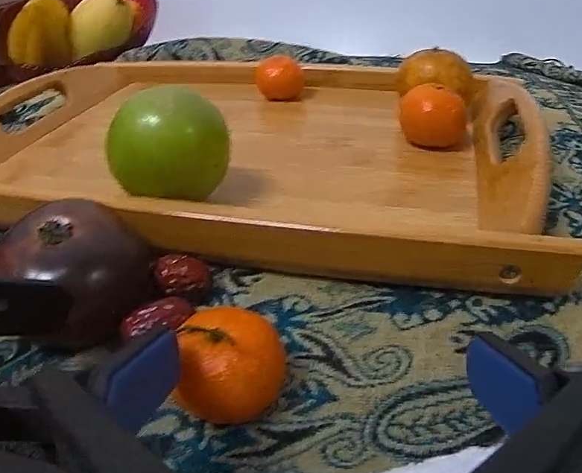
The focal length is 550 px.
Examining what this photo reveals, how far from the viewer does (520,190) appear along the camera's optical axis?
232 millimetres

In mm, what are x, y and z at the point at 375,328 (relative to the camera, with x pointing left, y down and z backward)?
(-32, 35, -207)

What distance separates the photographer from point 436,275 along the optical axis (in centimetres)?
21.3

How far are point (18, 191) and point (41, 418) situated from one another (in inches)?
8.18

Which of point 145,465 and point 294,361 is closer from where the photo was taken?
point 145,465

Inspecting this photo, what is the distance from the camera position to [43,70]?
564 millimetres

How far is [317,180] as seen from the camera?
29.2 cm

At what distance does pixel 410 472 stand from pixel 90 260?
131 mm

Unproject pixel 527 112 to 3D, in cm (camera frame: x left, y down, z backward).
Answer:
(-13.4, -7.0, -29.1)

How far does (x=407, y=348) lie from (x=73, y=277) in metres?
0.12

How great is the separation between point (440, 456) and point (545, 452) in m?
0.10

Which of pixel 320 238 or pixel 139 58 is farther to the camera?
pixel 139 58

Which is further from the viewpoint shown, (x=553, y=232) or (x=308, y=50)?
(x=308, y=50)

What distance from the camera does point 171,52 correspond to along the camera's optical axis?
0.57 metres

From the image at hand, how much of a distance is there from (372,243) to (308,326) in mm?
40

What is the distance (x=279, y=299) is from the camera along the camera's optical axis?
224mm

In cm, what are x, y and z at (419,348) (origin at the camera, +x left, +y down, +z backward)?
(-4.6, 4.1, -19.6)

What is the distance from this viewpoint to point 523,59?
589mm

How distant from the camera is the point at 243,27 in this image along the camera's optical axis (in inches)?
30.55

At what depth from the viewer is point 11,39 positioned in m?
0.55

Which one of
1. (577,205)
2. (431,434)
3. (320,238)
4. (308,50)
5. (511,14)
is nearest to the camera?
(431,434)

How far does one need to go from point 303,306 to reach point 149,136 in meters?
0.10

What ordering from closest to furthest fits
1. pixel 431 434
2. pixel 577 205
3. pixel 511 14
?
pixel 431 434
pixel 577 205
pixel 511 14
